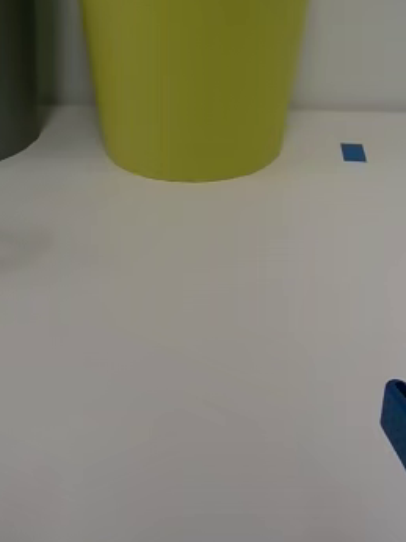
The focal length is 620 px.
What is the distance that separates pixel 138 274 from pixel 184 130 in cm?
13.6

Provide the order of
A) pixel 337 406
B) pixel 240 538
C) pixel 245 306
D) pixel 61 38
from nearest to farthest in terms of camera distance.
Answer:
pixel 240 538 < pixel 337 406 < pixel 245 306 < pixel 61 38

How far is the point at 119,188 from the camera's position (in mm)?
477

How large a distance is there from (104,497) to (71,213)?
9.44 inches

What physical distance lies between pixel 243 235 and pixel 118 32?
6.72 inches

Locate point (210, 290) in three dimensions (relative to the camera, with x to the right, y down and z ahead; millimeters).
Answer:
(4, 11, 371)

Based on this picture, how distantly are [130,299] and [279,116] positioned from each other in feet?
0.743

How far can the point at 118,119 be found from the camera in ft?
1.575

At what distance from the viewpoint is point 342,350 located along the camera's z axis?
0.331 metres

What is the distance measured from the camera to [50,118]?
0.602 meters

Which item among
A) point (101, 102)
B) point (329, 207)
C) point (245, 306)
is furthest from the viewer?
point (101, 102)

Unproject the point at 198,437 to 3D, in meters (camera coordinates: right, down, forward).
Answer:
(-0.003, 0.074, 0.281)

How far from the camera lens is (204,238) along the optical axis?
1.377 feet

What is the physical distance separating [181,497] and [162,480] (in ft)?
0.036

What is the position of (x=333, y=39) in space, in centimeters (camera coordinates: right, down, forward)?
(12.6, -22.4, 59.0)

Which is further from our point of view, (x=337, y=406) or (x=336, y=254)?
(x=336, y=254)

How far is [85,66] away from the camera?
0.608 metres

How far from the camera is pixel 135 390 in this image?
0.303m

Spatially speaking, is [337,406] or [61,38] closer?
[337,406]

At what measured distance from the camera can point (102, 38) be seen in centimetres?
44.0

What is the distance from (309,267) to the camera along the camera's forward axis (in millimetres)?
394

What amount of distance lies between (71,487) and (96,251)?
0.180 meters

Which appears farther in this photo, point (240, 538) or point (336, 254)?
point (336, 254)
